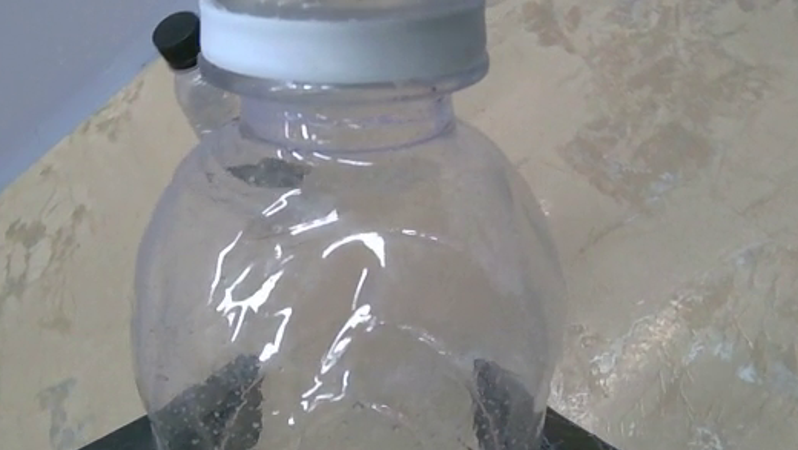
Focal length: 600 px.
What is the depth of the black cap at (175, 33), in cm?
33.2
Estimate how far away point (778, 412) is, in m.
0.297
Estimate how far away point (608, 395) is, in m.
0.324
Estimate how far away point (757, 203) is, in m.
0.353
